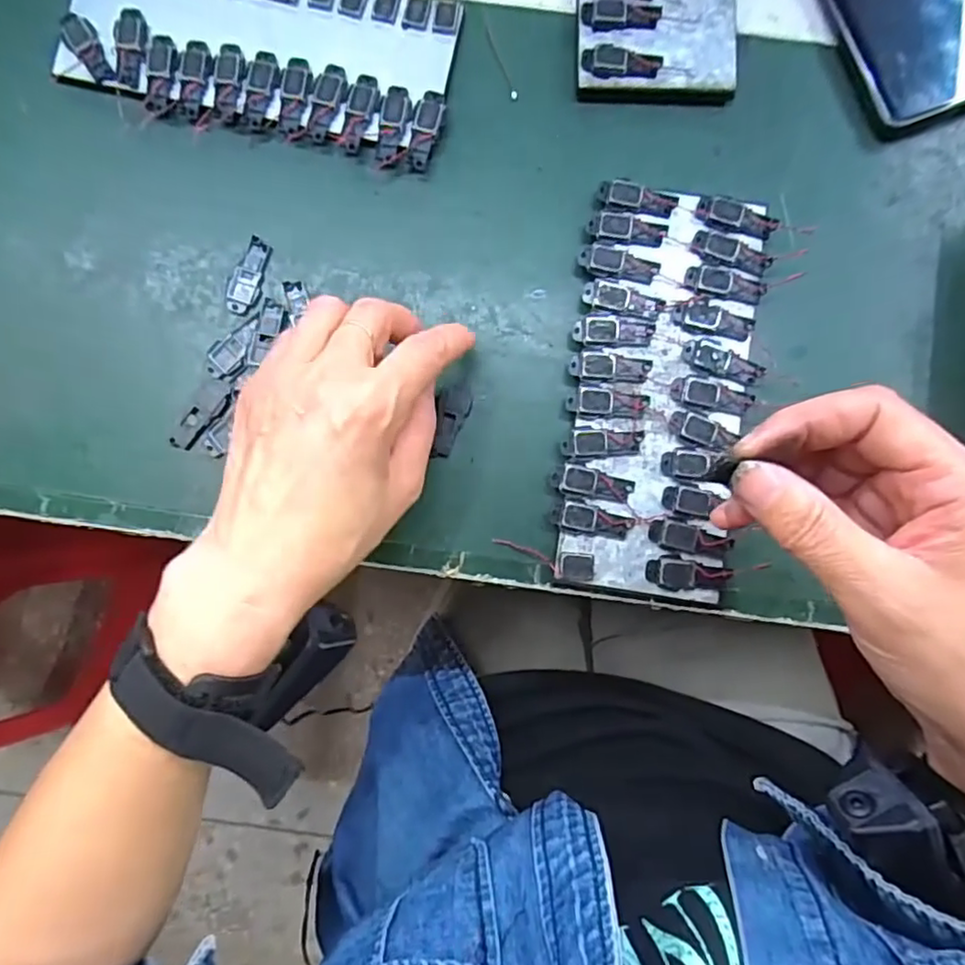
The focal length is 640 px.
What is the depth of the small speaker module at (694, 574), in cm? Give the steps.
Opposite edges: (646, 564), (730, 579)
Real span ≈ 4.1 cm
Span in the image = √((730 − 646)² + (579 − 564)²) = 85 px
Depth = focal length × real span ÷ span in the image = 640 × 4.1 ÷ 85 = 30.9 cm
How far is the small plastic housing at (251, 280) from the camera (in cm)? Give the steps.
Opposite edges: (267, 244), (232, 313)
Real span ≈ 4.0 cm
Span in the image = √((267 − 232)² + (313 − 244)²) = 77 px
Depth = focal length × real span ÷ span in the image = 640 × 4.0 ÷ 77 = 33.2 cm
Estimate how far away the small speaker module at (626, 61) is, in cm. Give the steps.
Opposite edges: (580, 62), (662, 62)
Real span ≈ 4.2 cm
Span in the image = 662 − 580 = 82 px
Depth = focal length × real span ÷ span in the image = 640 × 4.2 ÷ 82 = 32.8 cm
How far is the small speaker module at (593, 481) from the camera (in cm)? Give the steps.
Opposite edges: (553, 474), (632, 493)
Real span ≈ 4.0 cm
Span in the image = √((632 − 553)² + (493 − 474)²) = 81 px
Depth = focal length × real span ÷ span in the image = 640 × 4.0 ÷ 81 = 31.6 cm
